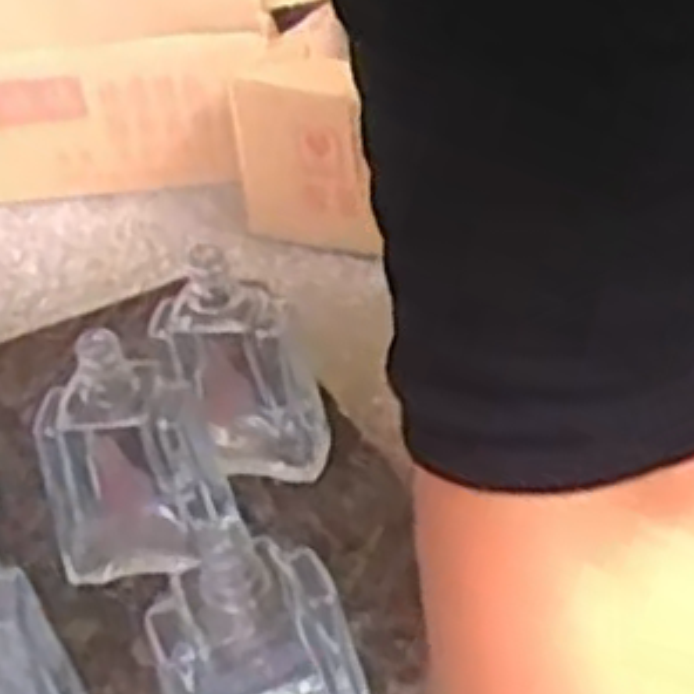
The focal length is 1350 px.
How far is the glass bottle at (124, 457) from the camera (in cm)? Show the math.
Endpoints: (101, 328), (156, 575)
Actual size ~ 15.9 cm
Size in the image = sqrt((156 - 101)**2 + (575 - 328)**2) = 253 px
Depth = focal length * actual size / size in the image = 1350 * 15.9 / 253 = 84.8 cm
